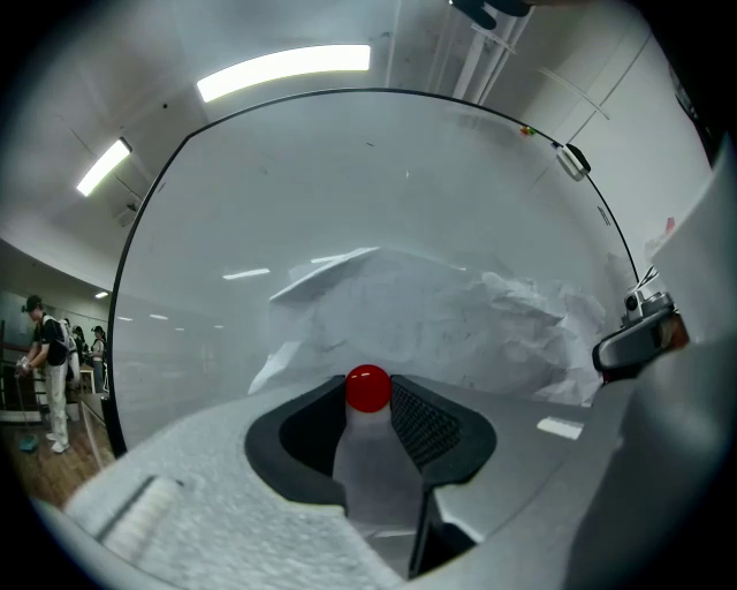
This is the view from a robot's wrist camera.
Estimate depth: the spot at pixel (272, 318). The camera is 12.5 cm from the spot at pixel (272, 318).
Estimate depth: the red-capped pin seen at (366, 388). The camera is 9.8 cm from the red-capped pin seen at (366, 388).
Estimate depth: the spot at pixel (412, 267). The camera is 12.6 cm from the spot at pixel (412, 267).
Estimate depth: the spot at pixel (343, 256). The camera is 13.1 cm from the spot at pixel (343, 256).
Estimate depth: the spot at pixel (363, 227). The camera is 14.9 cm from the spot at pixel (363, 227).
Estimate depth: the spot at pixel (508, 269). The camera is 14.4 cm from the spot at pixel (508, 269).
